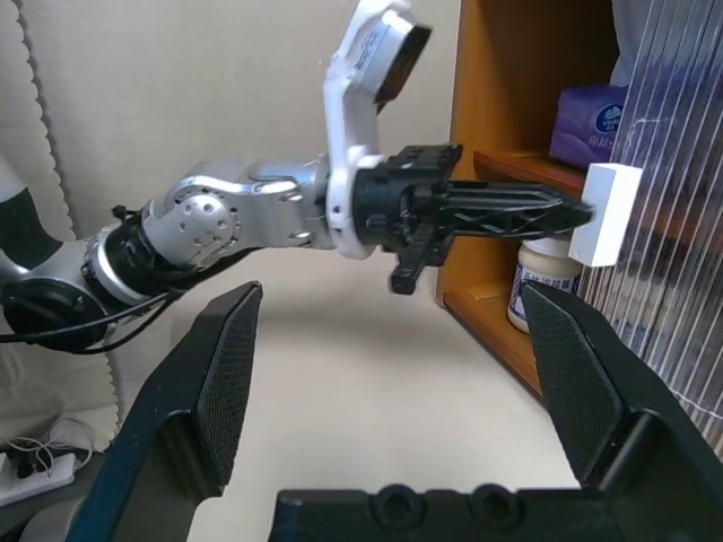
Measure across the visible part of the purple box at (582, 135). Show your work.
Physical size ≈ 5.7 cm
Endpoints: (575, 166), (595, 86)
Size in pixels = √((595 − 575)² + (166 − 86)²) = 82 px
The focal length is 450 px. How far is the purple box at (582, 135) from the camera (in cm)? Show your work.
Depth = focal length × physical size ÷ size in pixels = 450 × 5.7 ÷ 82 = 31.3 cm
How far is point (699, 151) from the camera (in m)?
0.20
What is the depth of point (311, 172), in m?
0.24
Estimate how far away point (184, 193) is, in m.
0.26
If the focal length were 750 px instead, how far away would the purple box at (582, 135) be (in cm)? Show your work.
Depth = focal length × physical size ÷ size in pixels = 750 × 5.7 ÷ 82 = 52.1 cm
